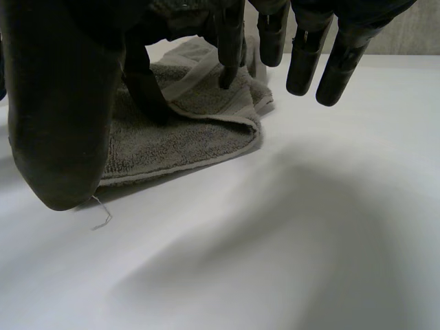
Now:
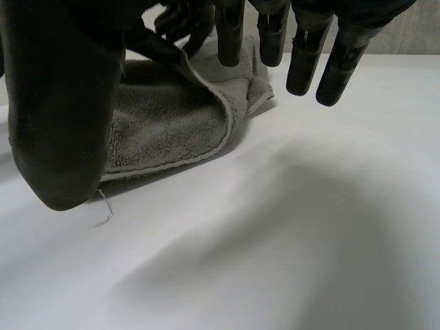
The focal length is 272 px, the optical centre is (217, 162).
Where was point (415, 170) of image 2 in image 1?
[416, 170]
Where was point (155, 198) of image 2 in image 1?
[153, 201]
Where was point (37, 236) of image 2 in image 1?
[34, 240]
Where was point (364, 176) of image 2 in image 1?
[364, 177]
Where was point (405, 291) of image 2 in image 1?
[407, 294]
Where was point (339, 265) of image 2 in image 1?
[339, 267]
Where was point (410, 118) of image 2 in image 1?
[410, 118]
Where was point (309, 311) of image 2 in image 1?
[309, 315]
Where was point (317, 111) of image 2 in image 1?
[317, 113]
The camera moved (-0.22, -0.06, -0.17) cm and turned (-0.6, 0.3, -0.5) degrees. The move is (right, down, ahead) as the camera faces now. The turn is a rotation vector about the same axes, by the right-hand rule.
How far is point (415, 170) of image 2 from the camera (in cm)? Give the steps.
In image 1: (416, 170)
Lens distortion: small
Without the rotation = (416, 170) rotated by (0.6, -0.3, 0.5) degrees = (414, 169)
Disparity in x = 414 - 415 = -1 px, too small to triangulate
Estimated depth ≈ 19.4 cm
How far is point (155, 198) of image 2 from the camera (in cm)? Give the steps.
In image 1: (153, 201)
Lens distortion: small
Without the rotation = (153, 201) rotated by (0.6, -0.3, 0.5) degrees = (151, 198)
Disparity in x = 151 - 155 = -4 px, too small to triangulate
Estimated depth ≈ 19.9 cm
